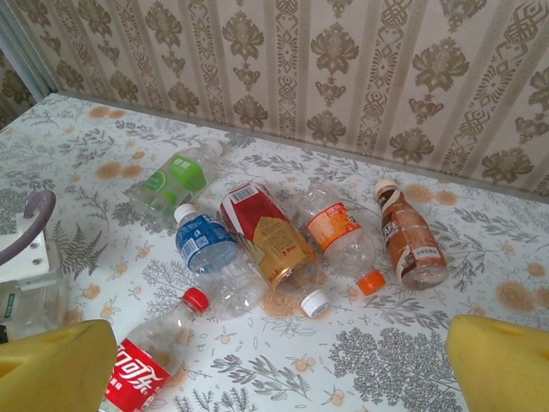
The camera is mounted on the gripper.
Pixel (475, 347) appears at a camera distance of 3.2 inches.
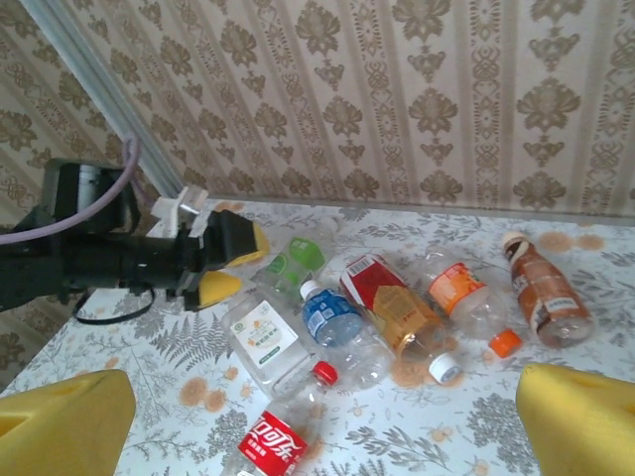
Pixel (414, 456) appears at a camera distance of 15.4 inches.
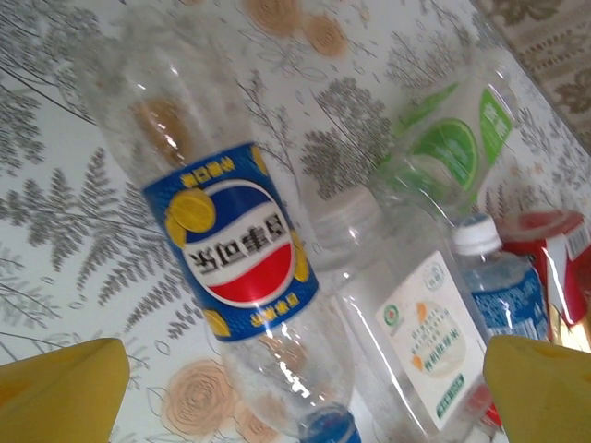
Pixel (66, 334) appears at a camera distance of 6.6 inches.
